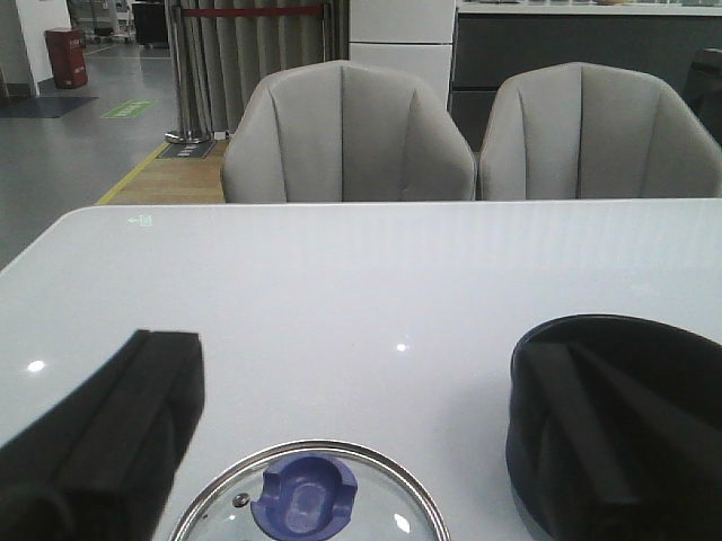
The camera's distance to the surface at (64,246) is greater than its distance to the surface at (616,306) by 9.8 cm.
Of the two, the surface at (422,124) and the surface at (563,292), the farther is the surface at (422,124).
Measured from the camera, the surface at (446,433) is 43.1 cm away.
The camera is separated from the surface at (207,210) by 83.8 cm.
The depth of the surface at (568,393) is 9.3 cm.
